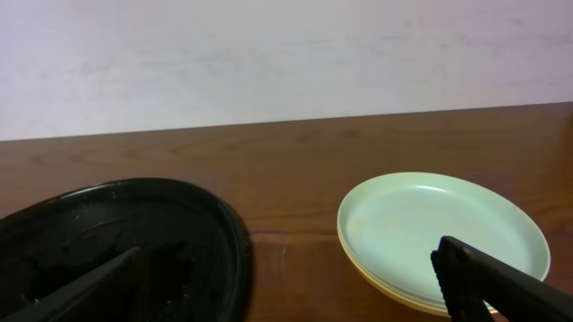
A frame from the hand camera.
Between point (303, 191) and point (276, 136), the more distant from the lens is point (276, 136).
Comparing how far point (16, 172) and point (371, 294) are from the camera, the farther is point (16, 172).
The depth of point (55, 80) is 58.7 cm.
